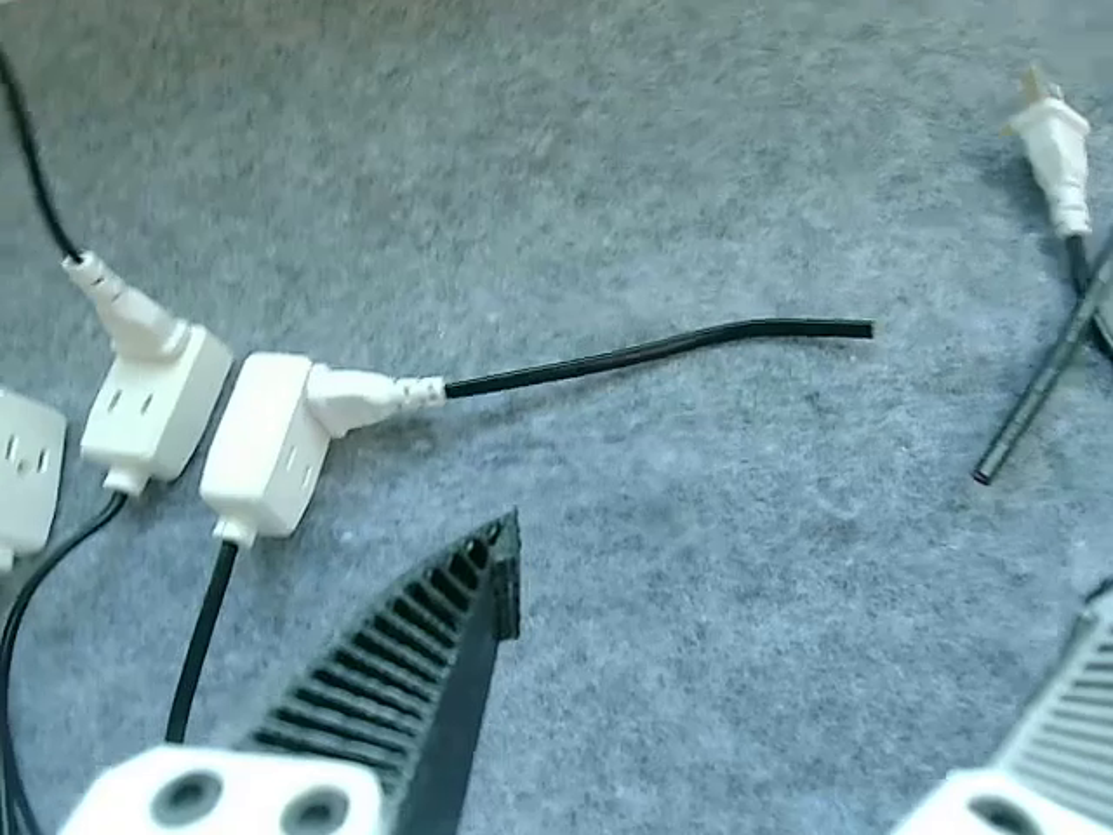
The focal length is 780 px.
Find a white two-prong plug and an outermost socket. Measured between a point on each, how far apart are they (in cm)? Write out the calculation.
White two-prong plug: at (367, 397), depth ≈ 23.2 cm
Outermost socket: at (21, 460), depth ≈ 24.4 cm
Difference in the image plane ≈ 11.2 cm
Depth difference = 24.4 - 23.2 = 1.2 cm
Distance = √(difference in the image plane² + depth difference²) = √(11.2² + 1.2²) = 11.3 cm
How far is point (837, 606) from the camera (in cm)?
20.1
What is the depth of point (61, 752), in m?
0.223
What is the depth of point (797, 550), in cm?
20.9
